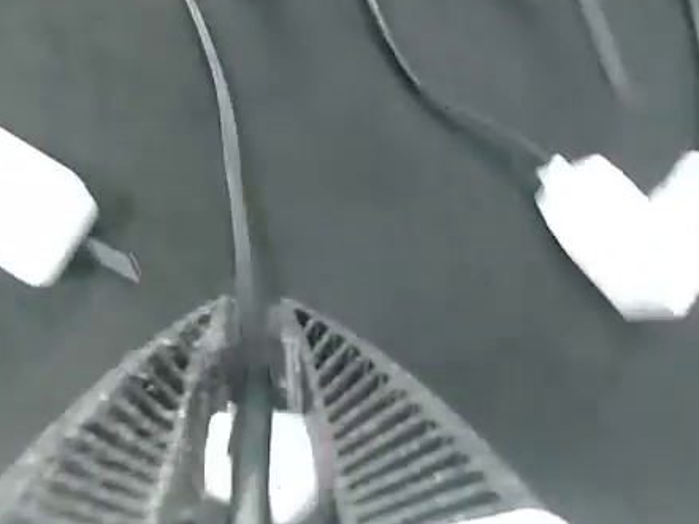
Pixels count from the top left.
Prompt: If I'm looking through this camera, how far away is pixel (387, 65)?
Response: approximately 0.256 m

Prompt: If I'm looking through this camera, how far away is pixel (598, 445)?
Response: approximately 0.273 m

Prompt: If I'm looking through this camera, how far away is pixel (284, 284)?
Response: approximately 0.240 m

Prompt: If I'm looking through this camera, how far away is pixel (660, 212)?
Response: approximately 0.263 m

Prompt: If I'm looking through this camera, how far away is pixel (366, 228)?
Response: approximately 0.250 m

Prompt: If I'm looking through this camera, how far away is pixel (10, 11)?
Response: approximately 0.216 m

